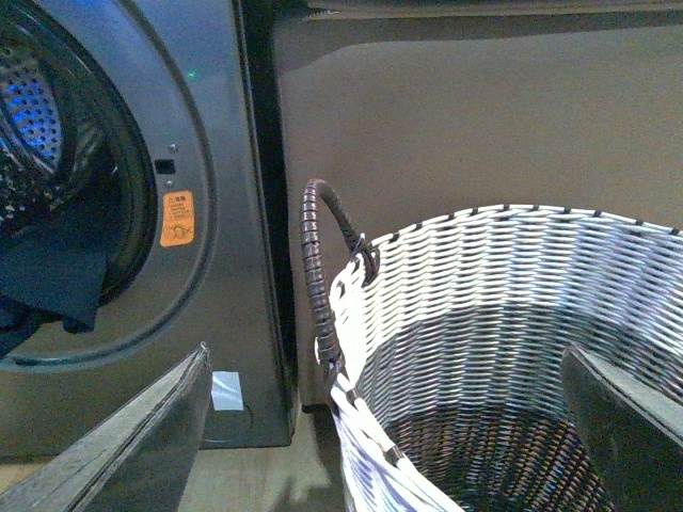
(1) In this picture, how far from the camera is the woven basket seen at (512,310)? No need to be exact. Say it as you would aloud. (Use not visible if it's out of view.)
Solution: forty-seven centimetres
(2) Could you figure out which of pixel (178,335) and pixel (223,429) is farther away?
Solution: pixel (223,429)
